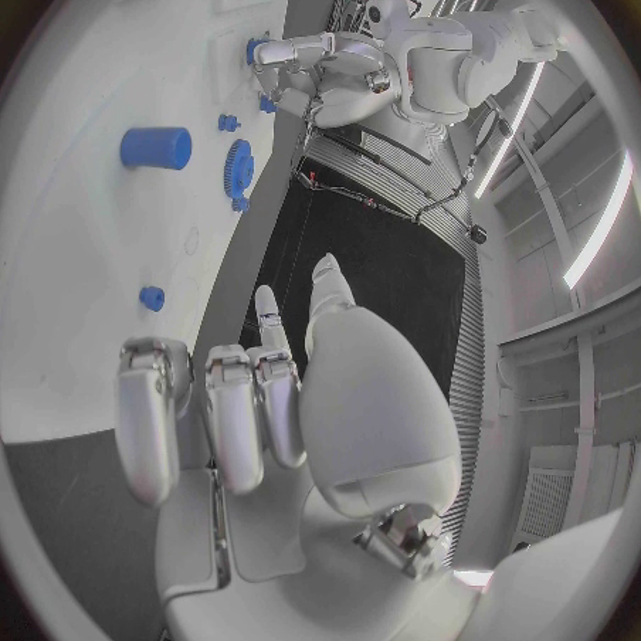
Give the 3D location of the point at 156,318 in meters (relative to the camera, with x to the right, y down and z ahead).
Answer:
(-0.141, -0.002, 0.130)

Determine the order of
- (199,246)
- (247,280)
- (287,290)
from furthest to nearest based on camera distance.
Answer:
(287,290), (247,280), (199,246)

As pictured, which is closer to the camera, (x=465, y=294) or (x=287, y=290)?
(x=287, y=290)

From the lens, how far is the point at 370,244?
102.7 centimetres

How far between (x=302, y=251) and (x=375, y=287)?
416 mm

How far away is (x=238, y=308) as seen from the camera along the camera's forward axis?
17.10 inches

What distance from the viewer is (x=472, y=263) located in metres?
1.461

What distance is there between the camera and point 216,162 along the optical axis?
15.5cm

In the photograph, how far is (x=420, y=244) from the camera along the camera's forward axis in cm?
111.7

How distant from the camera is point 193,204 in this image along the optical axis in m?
0.144

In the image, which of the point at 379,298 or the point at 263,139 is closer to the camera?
the point at 263,139

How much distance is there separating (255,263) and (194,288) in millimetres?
317

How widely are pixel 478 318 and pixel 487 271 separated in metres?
0.520

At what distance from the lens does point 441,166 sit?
183.7cm

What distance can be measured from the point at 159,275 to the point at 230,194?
125 mm

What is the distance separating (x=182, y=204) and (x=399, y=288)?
1.094 meters

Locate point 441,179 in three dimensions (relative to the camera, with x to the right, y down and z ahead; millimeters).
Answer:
(1423, -1340, 1759)

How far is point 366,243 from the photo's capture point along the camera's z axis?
102.0 centimetres

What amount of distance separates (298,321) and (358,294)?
33.1 cm

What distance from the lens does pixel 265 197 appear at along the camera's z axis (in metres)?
0.405

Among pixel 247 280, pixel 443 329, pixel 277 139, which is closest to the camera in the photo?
pixel 277 139

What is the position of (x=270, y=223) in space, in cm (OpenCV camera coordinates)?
(-15.0, -23.2, 53.1)

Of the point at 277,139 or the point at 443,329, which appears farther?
the point at 443,329
